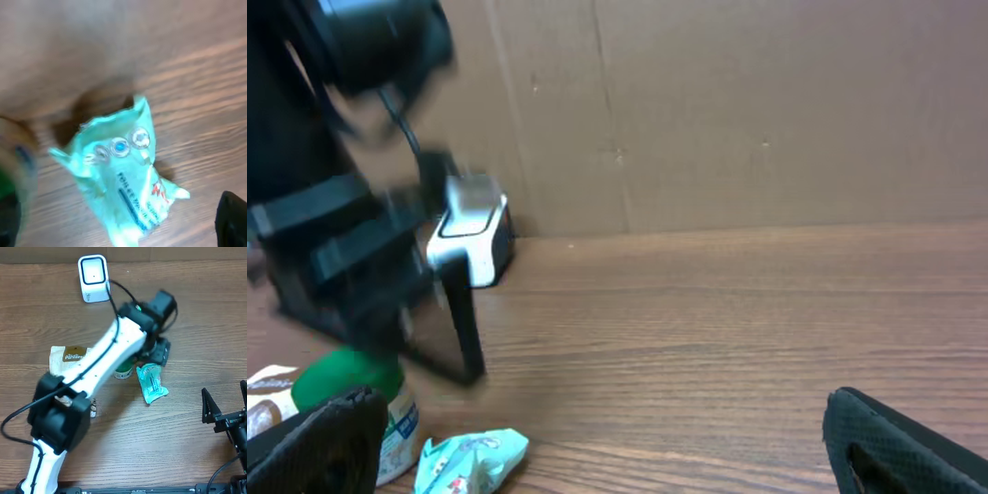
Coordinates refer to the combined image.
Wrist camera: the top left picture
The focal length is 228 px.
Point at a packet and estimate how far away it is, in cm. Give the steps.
Location: (121, 177)
Opposite edges: (92, 118), (163, 221)
Size in pixels = √((163 - 92)² + (221 - 118)²) = 125 px
Real size ≈ 9.2 cm
Depth = focal length · real size / size in pixels = 228 · 9.2 / 125 = 16.8 cm
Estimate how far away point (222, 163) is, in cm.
20.7
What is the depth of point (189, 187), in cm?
21.1
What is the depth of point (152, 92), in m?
0.178
